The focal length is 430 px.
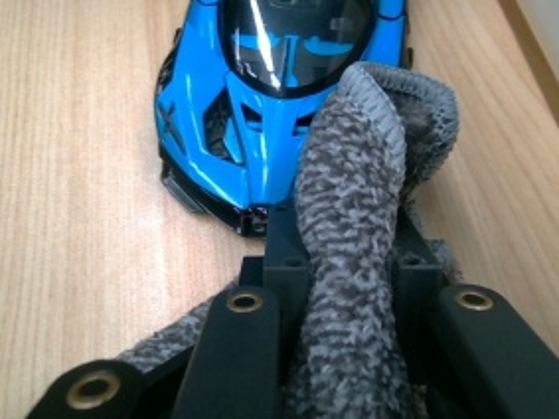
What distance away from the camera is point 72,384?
5.8 cm

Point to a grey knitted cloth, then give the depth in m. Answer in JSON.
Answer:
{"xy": [352, 261], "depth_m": 0.074}

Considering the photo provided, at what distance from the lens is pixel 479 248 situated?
0.117m

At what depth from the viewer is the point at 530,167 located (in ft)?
0.412

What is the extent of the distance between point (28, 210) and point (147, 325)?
5.1 cm

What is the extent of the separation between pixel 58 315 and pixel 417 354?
9.2 centimetres

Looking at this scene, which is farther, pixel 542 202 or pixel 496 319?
pixel 542 202

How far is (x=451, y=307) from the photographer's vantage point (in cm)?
6.6

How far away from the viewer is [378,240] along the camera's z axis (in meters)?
0.077

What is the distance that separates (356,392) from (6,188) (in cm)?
12.0

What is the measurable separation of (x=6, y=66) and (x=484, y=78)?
16.4 centimetres

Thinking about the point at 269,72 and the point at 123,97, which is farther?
the point at 123,97

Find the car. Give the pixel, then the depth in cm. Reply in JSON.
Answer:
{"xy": [273, 91], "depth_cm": 11.9}

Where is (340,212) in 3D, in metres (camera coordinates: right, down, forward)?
(0.011, 0.001, 0.079)

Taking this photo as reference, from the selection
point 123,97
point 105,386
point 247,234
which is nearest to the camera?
point 105,386

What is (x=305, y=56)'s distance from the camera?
0.401 feet

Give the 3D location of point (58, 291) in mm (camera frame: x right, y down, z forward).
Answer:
(-60, 22, 118)

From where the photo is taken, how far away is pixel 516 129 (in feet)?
0.430

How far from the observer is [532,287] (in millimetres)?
112
